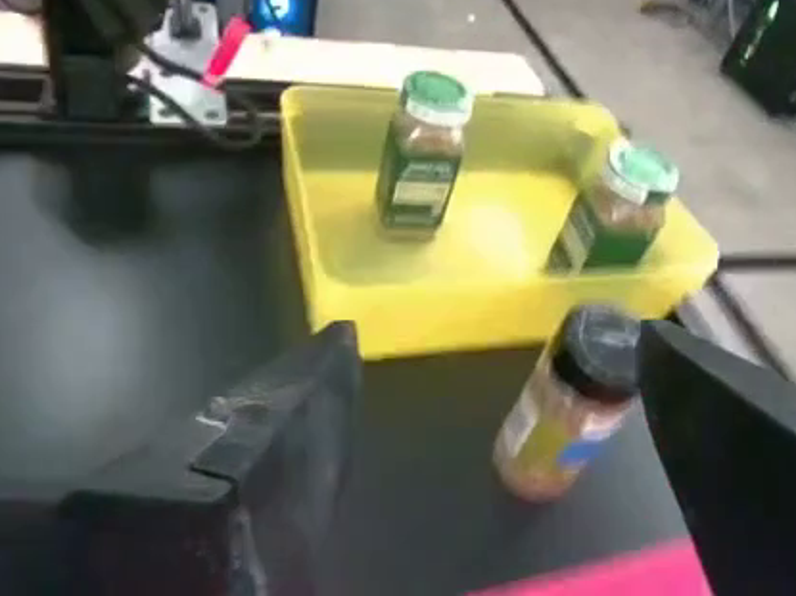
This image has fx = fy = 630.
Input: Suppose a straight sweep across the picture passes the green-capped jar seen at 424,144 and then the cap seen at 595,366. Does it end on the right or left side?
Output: Right
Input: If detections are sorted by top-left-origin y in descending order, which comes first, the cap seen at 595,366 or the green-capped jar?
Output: The cap
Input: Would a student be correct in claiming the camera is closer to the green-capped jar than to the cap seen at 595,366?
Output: No
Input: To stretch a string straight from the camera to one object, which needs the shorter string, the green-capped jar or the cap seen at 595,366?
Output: The cap
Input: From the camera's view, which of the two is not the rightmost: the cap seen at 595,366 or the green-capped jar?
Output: The green-capped jar
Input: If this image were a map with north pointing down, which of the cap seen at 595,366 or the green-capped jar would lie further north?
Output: The cap
